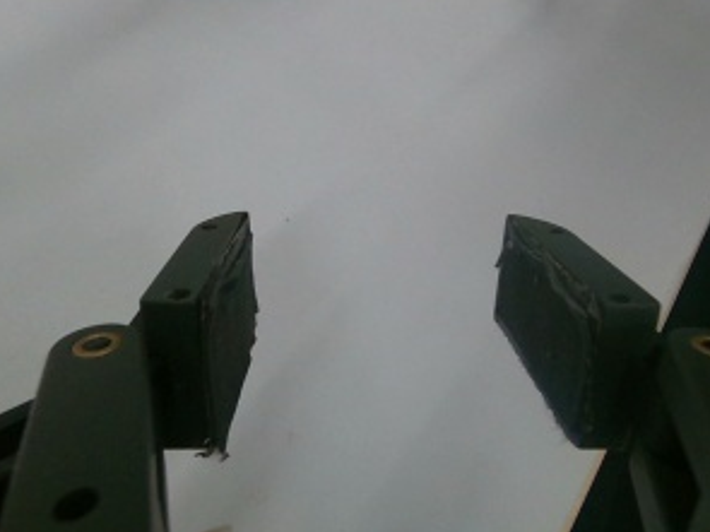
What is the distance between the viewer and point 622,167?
25.1 centimetres

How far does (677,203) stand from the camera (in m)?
0.251

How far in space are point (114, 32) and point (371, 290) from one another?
14.5 cm

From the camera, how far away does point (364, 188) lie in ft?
0.674

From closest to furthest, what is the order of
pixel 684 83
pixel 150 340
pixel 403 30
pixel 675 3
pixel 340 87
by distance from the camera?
1. pixel 150 340
2. pixel 340 87
3. pixel 403 30
4. pixel 684 83
5. pixel 675 3

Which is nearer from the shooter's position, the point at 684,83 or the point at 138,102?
the point at 138,102

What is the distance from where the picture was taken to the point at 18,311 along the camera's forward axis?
0.502 feet

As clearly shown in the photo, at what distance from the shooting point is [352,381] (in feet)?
0.564

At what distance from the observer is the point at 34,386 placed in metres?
0.146

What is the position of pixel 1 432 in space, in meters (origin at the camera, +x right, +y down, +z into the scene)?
(-0.048, 0.023, 0.069)

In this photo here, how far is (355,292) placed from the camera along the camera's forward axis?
186 mm

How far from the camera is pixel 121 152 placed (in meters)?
0.184

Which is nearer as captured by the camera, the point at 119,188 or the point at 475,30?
the point at 119,188

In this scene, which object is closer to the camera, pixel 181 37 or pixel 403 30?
pixel 181 37

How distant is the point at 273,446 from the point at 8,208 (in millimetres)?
114

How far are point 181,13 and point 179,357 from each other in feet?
0.629

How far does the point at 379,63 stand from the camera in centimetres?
23.7

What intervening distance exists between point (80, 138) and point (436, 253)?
0.136m

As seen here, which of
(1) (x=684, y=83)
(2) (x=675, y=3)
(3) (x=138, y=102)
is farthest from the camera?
(2) (x=675, y=3)

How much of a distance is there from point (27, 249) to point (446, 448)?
0.148m

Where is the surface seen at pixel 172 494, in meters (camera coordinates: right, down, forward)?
(-0.051, 0.064, 0.144)

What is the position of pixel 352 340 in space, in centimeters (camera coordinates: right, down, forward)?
(-0.1, 2.5, 17.8)

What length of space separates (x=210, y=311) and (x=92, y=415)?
24mm
